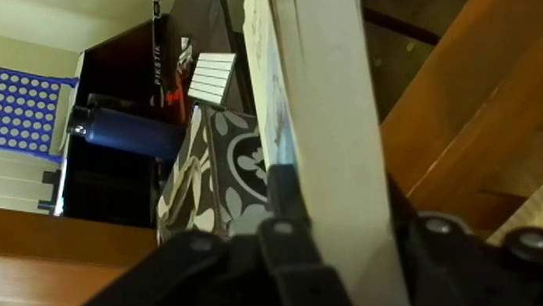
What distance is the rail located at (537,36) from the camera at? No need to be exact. 30 cm.
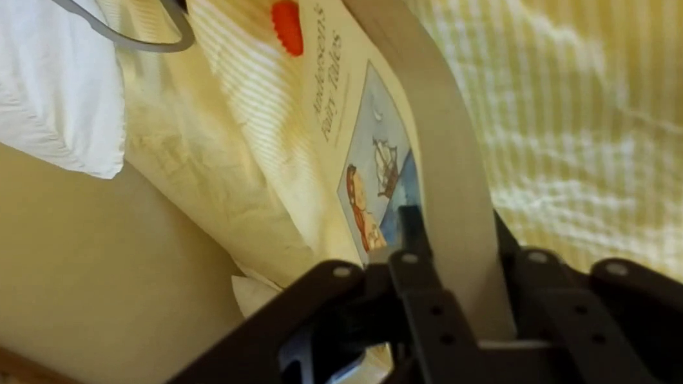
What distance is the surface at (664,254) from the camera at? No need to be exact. 23 cm.
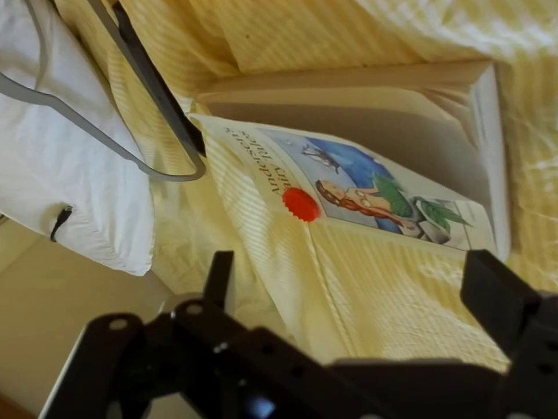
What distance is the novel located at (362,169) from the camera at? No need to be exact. 25 cm.
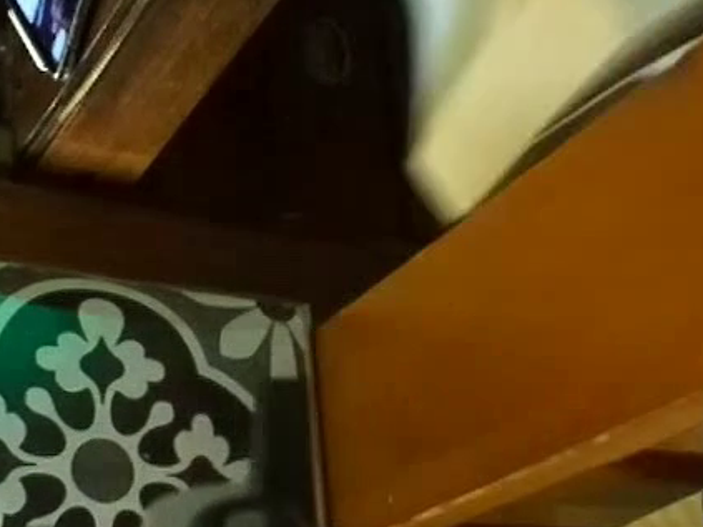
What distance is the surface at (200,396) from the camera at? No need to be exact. 31 cm.
